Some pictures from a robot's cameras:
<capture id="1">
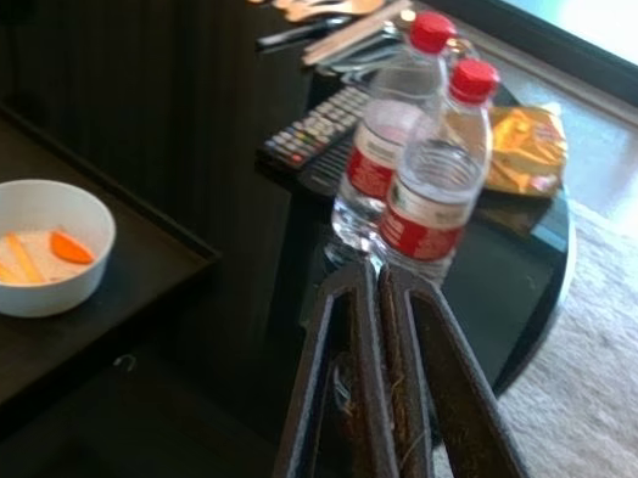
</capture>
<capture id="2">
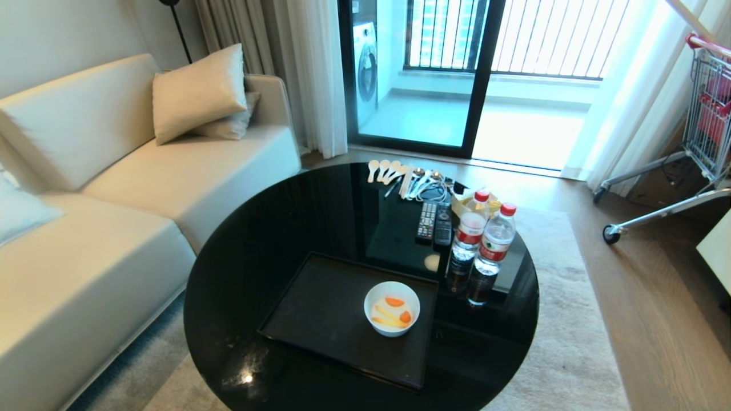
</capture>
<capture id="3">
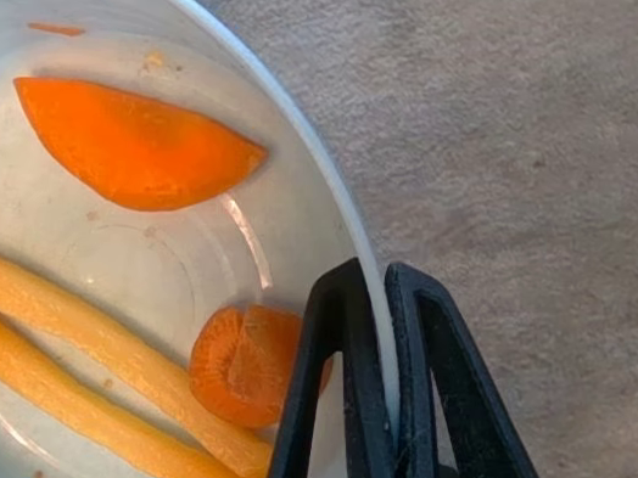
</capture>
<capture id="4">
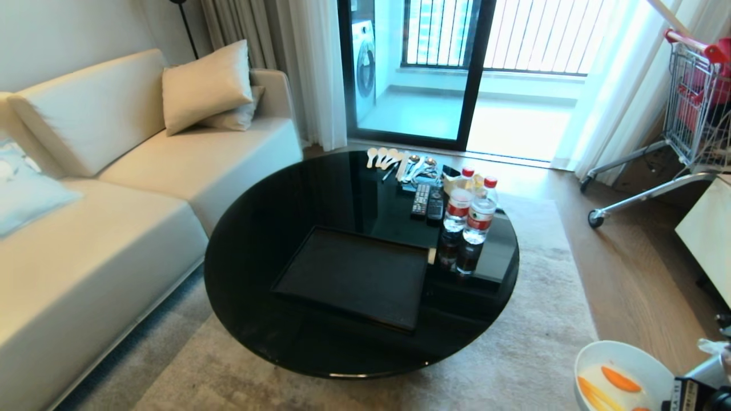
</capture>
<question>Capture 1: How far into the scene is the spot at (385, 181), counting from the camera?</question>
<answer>Looks like 0.646 metres.</answer>
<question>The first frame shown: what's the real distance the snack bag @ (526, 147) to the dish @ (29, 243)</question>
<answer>0.485 metres</answer>
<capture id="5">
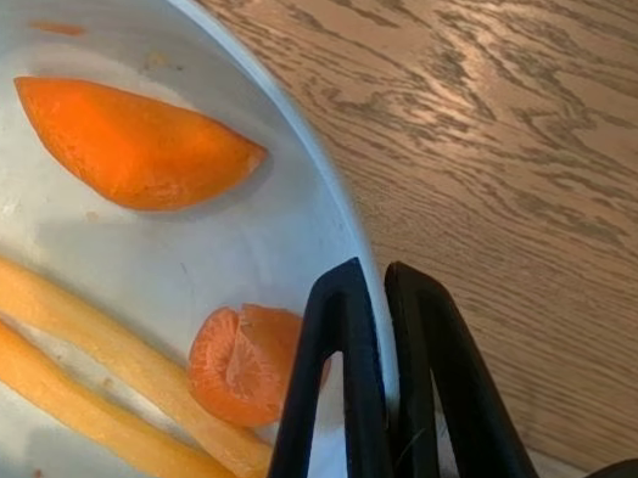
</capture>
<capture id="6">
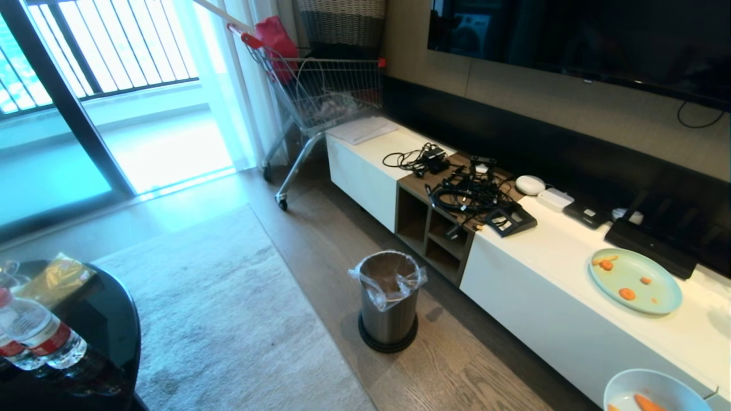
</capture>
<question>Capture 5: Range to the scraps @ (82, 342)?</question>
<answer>Estimated at 0.156 metres.</answer>
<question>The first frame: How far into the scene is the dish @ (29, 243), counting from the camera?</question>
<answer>The depth is 0.628 metres.</answer>
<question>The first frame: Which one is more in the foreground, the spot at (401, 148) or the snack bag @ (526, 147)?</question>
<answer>The spot at (401, 148).</answer>
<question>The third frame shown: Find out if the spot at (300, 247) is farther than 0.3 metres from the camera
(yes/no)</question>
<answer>no</answer>
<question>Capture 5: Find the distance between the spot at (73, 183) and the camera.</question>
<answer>Roughly 0.157 metres.</answer>
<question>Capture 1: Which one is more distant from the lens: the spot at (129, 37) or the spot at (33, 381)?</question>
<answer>The spot at (129, 37) is deeper.</answer>
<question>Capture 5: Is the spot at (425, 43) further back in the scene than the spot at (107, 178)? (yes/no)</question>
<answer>yes</answer>
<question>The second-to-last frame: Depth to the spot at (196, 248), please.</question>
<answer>It's 0.155 metres away.</answer>
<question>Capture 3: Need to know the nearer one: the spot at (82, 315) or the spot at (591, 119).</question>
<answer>That would be the spot at (82, 315).</answer>
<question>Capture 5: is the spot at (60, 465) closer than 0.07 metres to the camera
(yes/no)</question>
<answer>no</answer>
